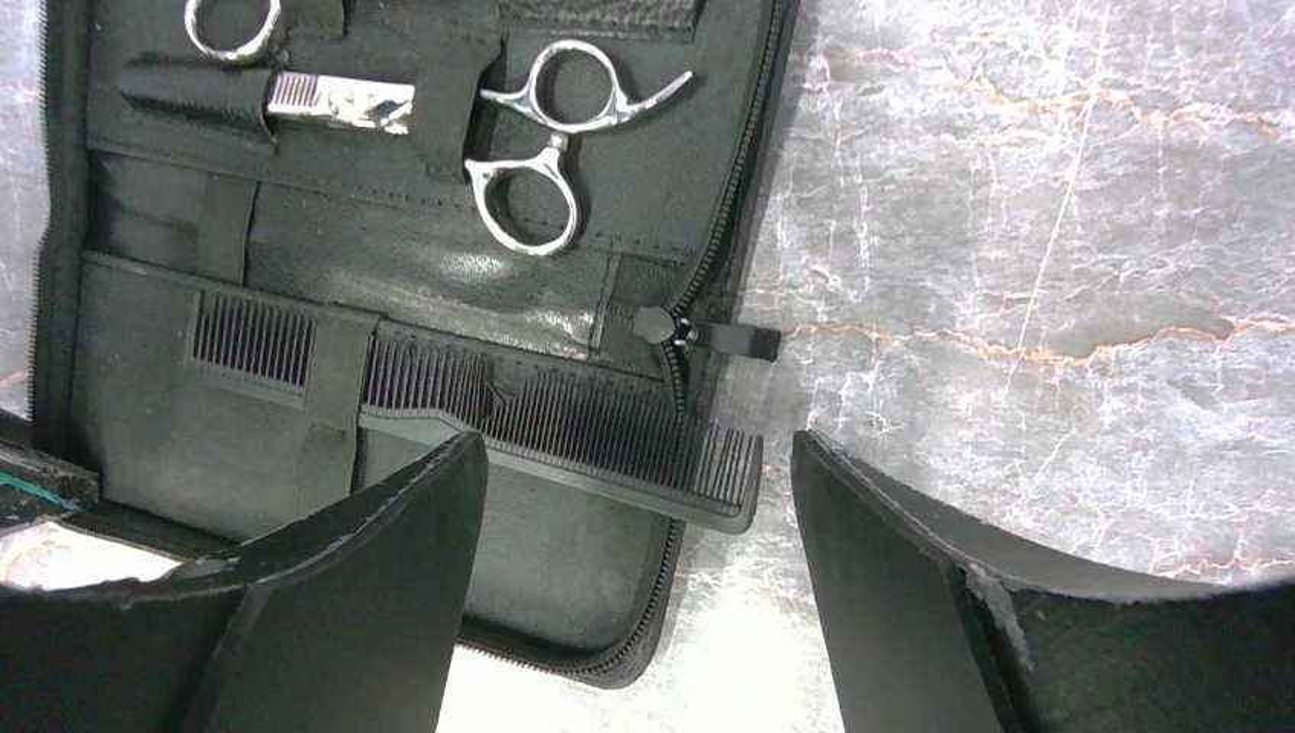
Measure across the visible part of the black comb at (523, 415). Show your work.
Actual size ≈ 11.6 cm
Opposite edges: (369, 371), (758, 484)
Size in the image = sqrt((758 - 369)^2 + (484 - 371)^2) = 405 px
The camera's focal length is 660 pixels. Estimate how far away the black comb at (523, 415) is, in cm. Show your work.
Depth = focal length * actual size / size in the image = 660 * 11.6 / 405 = 18.9 cm
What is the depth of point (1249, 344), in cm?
15.6
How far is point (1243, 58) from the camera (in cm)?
15.0
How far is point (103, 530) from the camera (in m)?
0.213
